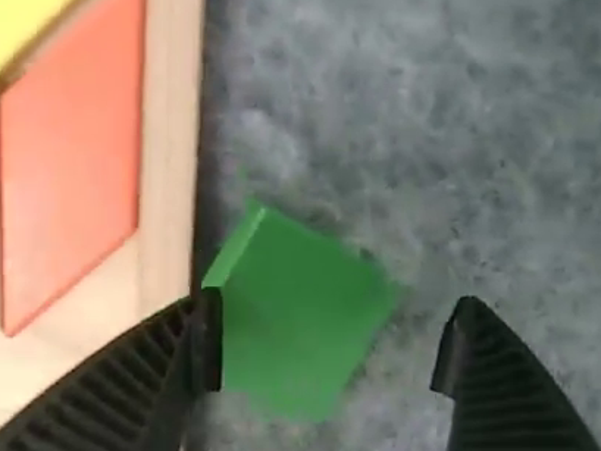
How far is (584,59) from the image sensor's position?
0.435ft

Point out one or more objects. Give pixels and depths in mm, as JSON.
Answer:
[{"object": "green square", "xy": [300, 307], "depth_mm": 132}, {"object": "tray", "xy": [174, 72], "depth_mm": 120}]

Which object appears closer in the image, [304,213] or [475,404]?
[475,404]

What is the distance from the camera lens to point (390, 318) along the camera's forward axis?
5.71 inches

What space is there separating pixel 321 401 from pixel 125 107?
0.071 m

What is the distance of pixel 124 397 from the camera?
96 millimetres

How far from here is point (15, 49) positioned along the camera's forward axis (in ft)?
0.386

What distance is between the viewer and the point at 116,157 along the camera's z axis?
0.124m

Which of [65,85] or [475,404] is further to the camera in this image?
[65,85]

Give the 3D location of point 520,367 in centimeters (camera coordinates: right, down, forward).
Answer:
(3.4, 2.2, 10.8)

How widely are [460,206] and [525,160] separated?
1.5 cm

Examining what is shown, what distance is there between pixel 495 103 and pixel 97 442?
0.313 ft

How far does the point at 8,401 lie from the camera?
0.474 feet

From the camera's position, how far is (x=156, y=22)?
11.8 cm

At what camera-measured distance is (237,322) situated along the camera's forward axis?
132 mm

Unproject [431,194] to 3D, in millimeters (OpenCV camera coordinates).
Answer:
(26, -6, 138)

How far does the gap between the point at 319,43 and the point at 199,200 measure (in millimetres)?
40

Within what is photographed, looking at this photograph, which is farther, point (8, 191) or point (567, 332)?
point (567, 332)
